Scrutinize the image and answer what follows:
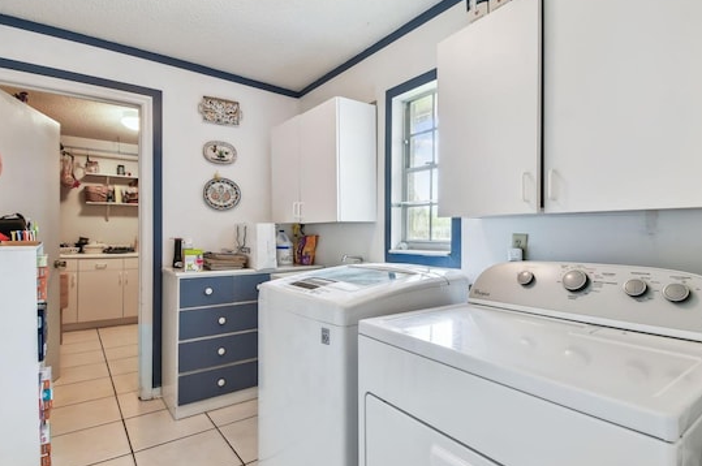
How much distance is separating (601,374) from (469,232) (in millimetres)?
1271

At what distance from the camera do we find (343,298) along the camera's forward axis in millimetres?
1289

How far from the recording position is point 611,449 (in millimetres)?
613

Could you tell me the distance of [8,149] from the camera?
258 cm

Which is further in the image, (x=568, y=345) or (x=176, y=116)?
(x=176, y=116)

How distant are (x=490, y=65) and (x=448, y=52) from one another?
0.24 meters

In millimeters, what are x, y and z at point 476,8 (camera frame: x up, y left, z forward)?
(973, -541, 1647)

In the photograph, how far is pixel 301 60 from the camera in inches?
114

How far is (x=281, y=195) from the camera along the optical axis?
10.2ft

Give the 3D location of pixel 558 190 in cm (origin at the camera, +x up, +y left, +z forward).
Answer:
(14, -71, 130)

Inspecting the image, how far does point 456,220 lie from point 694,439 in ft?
4.88

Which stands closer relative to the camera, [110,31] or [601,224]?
[601,224]

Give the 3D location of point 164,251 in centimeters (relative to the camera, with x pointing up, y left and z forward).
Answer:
(-15, 142, 284)

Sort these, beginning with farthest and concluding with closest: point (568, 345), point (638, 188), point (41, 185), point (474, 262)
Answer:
1. point (41, 185)
2. point (474, 262)
3. point (638, 188)
4. point (568, 345)

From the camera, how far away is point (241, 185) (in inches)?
127

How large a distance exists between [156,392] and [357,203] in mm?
2054

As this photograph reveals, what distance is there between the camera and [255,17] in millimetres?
2306

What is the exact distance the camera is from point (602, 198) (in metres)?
1.18

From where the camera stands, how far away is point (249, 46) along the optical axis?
105 inches

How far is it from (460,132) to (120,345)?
13.7 ft

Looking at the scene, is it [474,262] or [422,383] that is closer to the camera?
[422,383]

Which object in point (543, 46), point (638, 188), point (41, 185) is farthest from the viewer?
point (41, 185)

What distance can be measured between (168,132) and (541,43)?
2571 millimetres
